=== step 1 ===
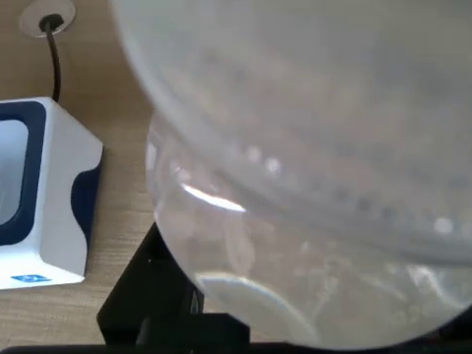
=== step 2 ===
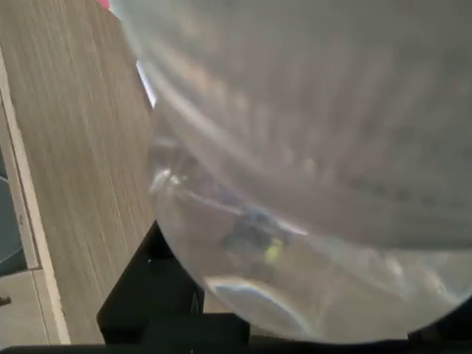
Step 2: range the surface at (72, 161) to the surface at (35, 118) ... 5.0 centimetres.
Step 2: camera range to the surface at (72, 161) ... 32.4 centimetres.
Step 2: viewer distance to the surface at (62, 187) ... 31.3 centimetres.
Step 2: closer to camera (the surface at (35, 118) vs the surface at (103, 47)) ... The surface at (35, 118).
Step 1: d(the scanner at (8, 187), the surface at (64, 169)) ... 3.1 centimetres.
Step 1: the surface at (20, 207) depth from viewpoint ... 18.6 centimetres.
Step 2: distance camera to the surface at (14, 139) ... 29.9 centimetres.
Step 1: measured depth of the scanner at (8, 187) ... 19.3 centimetres.
